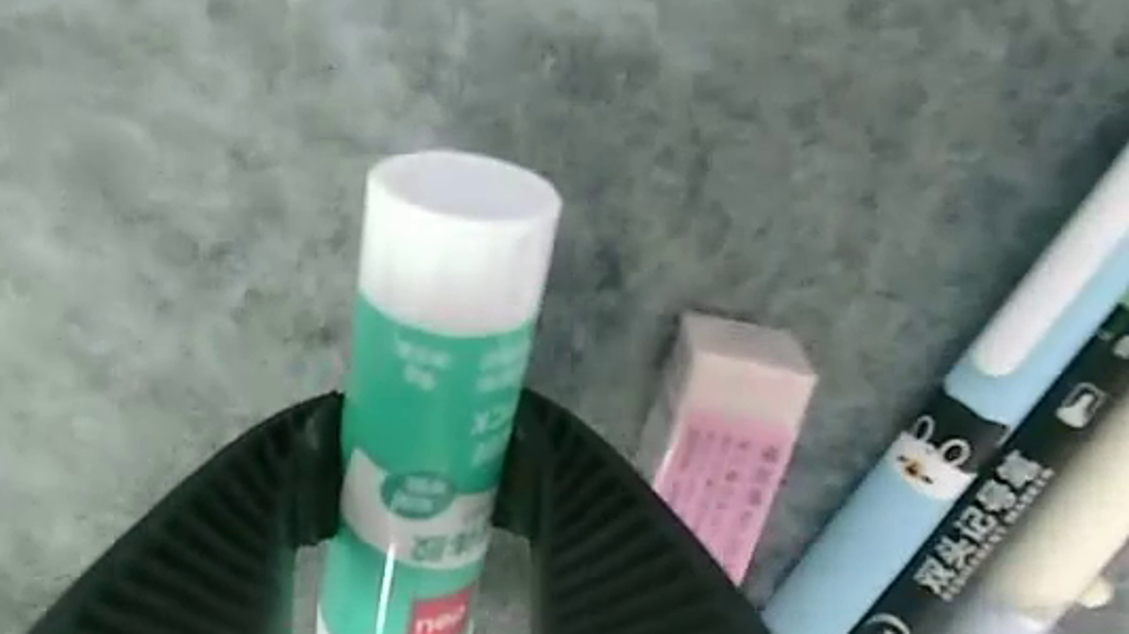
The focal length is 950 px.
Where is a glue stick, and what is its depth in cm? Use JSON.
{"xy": [459, 225], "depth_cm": 9.9}
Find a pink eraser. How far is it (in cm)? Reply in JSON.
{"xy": [722, 430], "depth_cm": 12.4}
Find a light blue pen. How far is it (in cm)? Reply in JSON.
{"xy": [1075, 284], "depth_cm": 12.5}
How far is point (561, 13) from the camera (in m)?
0.124
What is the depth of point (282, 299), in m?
0.135
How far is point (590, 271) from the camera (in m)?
0.135
